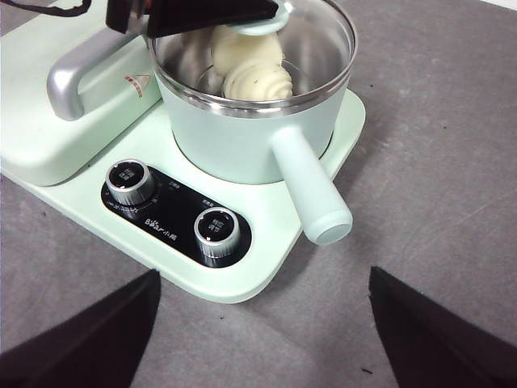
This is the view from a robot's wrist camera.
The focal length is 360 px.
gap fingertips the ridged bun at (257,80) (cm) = 20.5
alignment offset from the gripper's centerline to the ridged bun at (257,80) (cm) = 0.7 to the left, 5.1 up
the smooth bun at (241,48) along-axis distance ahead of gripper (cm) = 23.1
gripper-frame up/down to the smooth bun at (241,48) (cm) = 7.4 up
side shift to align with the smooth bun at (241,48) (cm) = 2.1 to the left
